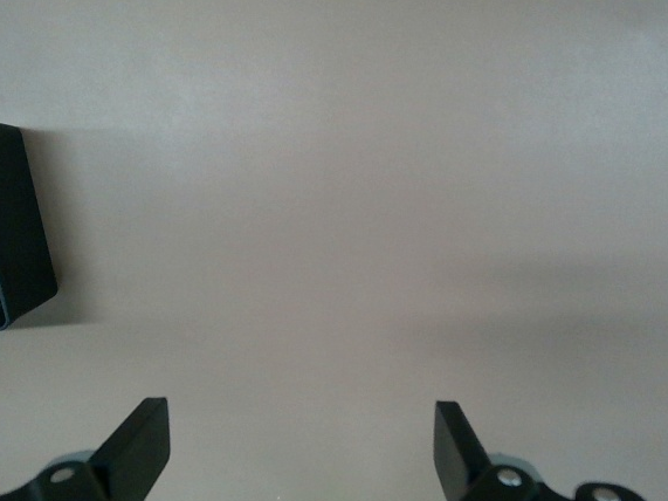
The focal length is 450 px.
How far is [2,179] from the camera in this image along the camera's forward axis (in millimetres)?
521

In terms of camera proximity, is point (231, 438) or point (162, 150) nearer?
point (162, 150)

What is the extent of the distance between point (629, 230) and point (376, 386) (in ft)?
1.23

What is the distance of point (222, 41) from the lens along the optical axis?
20.90 inches

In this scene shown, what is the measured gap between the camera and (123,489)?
12.0cm

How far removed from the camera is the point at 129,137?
558mm

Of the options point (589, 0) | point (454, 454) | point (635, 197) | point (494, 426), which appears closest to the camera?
point (454, 454)

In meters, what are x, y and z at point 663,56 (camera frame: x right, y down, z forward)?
(0.377, -0.221, 0.509)

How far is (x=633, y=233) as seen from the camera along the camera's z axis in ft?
1.80

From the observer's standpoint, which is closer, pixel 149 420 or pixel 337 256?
pixel 149 420

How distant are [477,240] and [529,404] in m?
0.24

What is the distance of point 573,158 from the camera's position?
0.54 m

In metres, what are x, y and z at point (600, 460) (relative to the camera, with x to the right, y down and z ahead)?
(0.363, 0.286, 0.610)

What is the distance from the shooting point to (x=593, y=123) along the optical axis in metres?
0.53

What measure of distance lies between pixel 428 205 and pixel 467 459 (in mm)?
462

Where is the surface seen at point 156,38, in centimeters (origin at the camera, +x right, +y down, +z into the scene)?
(-21.2, -25.3, 53.4)

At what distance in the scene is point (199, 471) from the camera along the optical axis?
0.65 metres

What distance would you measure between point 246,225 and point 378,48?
0.27m

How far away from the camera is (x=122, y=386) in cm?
62.7

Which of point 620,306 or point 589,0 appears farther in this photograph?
point 620,306

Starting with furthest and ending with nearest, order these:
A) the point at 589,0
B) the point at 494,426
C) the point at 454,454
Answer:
the point at 494,426, the point at 589,0, the point at 454,454

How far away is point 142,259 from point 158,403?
481 mm

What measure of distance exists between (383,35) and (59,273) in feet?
1.68
